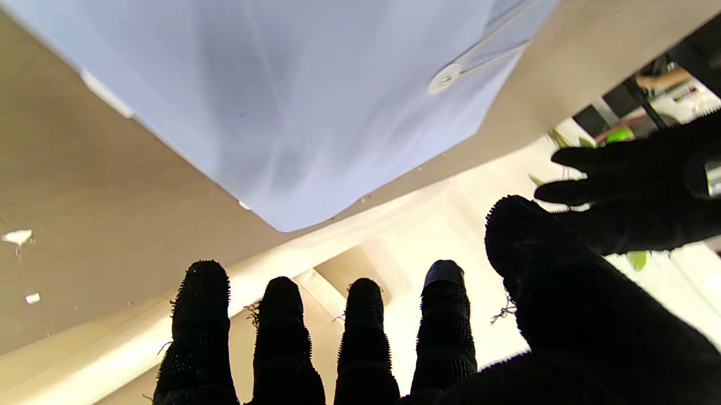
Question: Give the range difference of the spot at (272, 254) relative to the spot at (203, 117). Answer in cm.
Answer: Depth difference is 35.1 centimeters.

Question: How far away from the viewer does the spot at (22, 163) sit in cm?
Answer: Its depth is about 14.2 centimeters.

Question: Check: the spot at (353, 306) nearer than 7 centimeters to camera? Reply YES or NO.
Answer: NO

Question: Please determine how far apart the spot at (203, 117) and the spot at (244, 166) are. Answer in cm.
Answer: About 6.7 centimeters, straight-line.

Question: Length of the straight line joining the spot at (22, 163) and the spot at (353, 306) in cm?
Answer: About 16.9 centimeters.

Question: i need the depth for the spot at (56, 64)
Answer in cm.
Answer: Roughly 11.2 centimeters from the viewpoint.

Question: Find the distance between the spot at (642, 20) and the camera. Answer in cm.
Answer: Approximately 34.7 centimeters.

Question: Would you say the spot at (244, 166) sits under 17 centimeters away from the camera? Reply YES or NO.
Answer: NO

